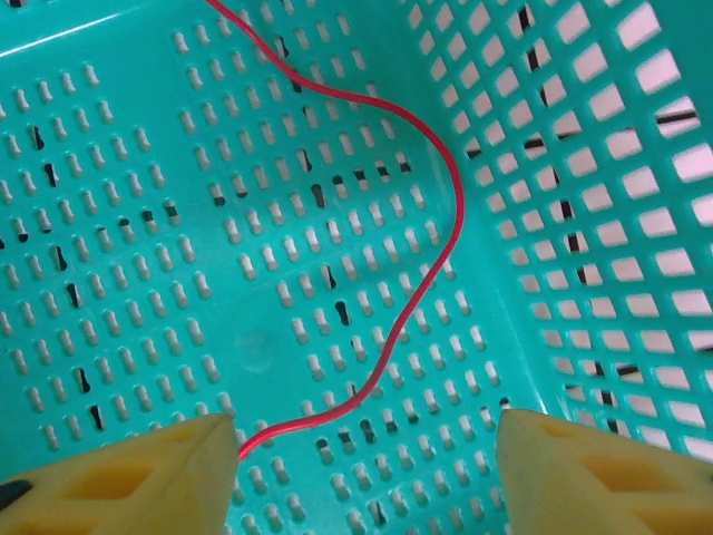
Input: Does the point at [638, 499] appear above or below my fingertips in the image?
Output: below
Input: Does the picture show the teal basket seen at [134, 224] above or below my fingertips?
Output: above
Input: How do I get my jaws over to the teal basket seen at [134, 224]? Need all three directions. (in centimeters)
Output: 9 cm left / 1 cm up / 9 cm forward
